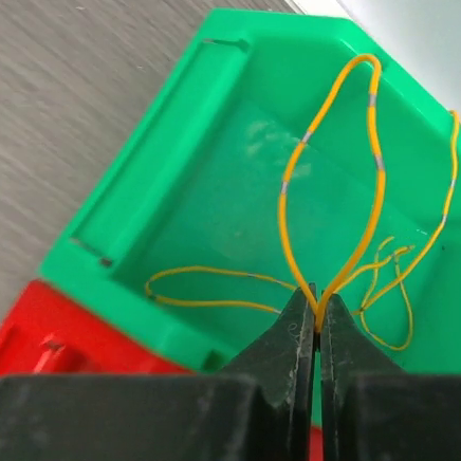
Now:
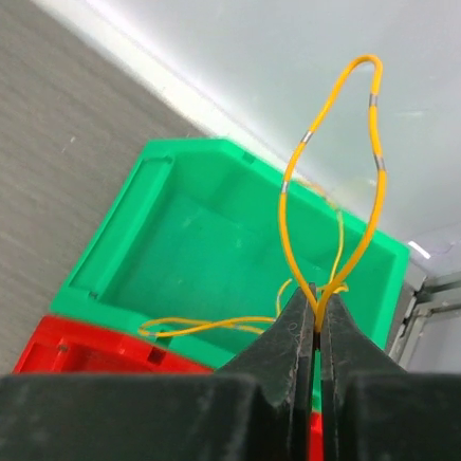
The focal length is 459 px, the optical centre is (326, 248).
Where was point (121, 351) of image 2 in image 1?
hidden
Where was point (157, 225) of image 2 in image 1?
[212, 146]
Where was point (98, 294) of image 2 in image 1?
[114, 261]
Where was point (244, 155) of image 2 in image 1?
[376, 53]
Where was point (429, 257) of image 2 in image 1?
out of view
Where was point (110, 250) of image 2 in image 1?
[139, 186]
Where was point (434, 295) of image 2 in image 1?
out of view
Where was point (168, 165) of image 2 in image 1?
[242, 55]
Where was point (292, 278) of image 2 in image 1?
[388, 243]
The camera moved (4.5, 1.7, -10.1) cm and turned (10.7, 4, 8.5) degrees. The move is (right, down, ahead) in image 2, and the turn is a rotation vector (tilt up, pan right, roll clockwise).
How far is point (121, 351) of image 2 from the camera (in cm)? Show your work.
Match in image 1: hidden, so can't triangulate
Estimated depth ~ 21.2 cm
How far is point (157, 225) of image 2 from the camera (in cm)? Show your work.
Match in image 1: (212, 146)
Lens distortion: small
With the camera's turn undone = (212, 146) rotated by (-10.7, -4, -8.5) degrees = (172, 252)
Parallax in y = 252 - 225 = 27 px
Pixels from centre = 252 - 248 = 4 px
Depth = (focal length * move down - pixels from centre * move ahead) / parallax = (459 * 1.7 - 4 * (-10.1)) / 27 = (780.3 - (-40.4)) / 27 = 820.7 / 27 = 30.4 cm
